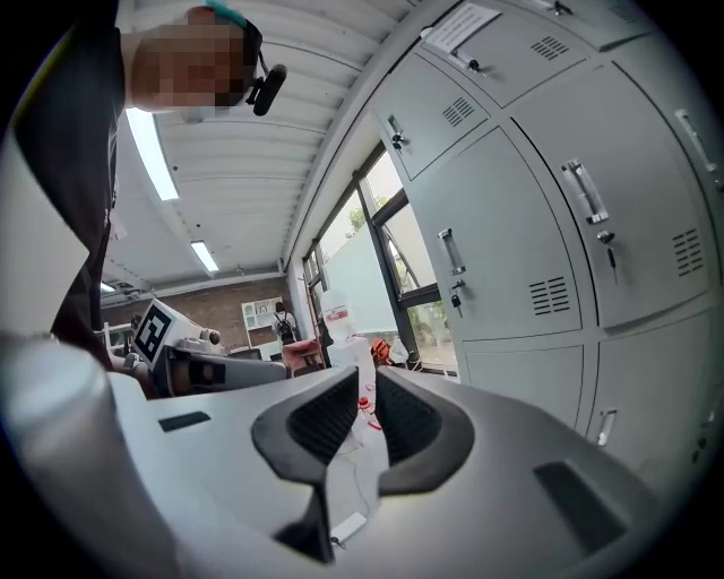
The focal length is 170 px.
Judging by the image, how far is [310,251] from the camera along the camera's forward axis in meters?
3.746

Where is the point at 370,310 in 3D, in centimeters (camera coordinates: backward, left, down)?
(-215.8, -5.1, 33.4)

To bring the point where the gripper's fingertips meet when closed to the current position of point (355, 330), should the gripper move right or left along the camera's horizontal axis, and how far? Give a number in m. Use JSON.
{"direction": "left", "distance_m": 0.090}

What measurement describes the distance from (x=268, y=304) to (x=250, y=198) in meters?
2.722

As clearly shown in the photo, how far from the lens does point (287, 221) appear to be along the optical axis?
294.8 centimetres

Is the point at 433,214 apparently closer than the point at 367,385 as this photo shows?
Yes

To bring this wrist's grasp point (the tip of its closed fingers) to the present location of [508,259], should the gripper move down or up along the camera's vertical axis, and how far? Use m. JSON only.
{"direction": "up", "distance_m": 0.101}

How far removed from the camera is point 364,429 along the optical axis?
78.9cm

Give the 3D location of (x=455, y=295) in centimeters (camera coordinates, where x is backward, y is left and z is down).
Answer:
(-35.9, -19.9, 2.6)

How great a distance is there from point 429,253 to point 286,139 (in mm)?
2081

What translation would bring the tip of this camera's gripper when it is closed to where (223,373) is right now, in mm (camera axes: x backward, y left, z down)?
(-9, 120, 26)

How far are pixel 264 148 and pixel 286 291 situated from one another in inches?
137.97

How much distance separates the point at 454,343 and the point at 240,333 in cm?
469.6

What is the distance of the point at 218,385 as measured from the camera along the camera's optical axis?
109 millimetres

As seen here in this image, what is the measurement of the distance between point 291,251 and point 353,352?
126.66 inches

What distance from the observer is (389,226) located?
1.663 metres

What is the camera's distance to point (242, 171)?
5.180 ft

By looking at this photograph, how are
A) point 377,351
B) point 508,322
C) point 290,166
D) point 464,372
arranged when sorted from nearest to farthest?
point 508,322 < point 464,372 < point 377,351 < point 290,166

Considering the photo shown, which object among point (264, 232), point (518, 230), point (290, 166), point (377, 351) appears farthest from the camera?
point (264, 232)

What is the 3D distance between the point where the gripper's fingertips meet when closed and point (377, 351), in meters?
1.528

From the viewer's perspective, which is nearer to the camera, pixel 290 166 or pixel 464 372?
pixel 464 372

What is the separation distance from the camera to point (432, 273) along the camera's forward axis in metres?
1.345

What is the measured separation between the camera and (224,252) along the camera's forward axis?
10.029ft

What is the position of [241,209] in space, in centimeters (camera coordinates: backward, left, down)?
(-217.9, 193.1, -115.2)

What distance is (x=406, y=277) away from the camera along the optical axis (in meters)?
1.594

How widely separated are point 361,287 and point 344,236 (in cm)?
85.3

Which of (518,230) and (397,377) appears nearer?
(397,377)
